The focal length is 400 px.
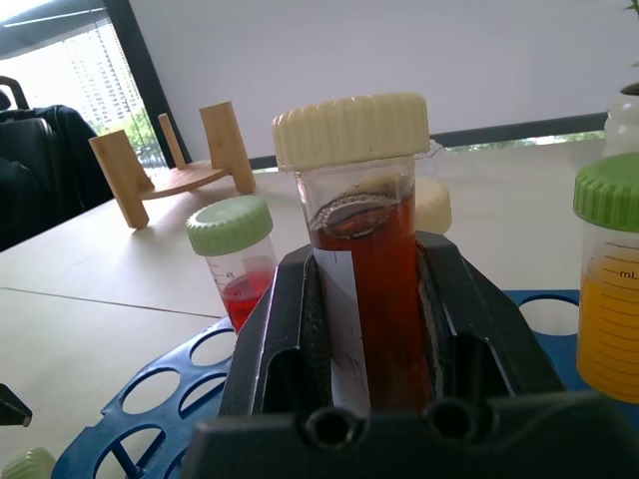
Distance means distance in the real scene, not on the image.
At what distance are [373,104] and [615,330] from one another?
0.11 metres

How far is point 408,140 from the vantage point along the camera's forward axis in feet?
0.24

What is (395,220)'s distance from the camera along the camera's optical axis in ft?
0.25

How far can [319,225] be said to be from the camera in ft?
0.27

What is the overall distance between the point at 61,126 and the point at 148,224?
59.0 centimetres

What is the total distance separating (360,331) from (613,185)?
3.49 inches

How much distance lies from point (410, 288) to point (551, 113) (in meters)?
0.58

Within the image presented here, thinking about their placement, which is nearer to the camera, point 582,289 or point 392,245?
point 392,245

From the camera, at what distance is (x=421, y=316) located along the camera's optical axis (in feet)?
0.28

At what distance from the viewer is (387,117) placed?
0.07 meters

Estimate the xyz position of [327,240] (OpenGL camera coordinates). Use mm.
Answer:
(3, 0, -80)

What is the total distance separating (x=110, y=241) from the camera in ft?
1.82

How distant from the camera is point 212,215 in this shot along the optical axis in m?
0.18

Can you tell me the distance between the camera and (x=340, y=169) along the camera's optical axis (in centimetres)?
7.6

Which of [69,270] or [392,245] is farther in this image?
[69,270]

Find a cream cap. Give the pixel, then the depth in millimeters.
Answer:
[351,132], 71 millimeters

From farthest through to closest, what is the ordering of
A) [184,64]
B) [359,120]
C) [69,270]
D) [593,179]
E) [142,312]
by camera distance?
[184,64] > [69,270] > [142,312] > [593,179] > [359,120]

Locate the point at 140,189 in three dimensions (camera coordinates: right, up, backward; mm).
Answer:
(-262, 77, -593)
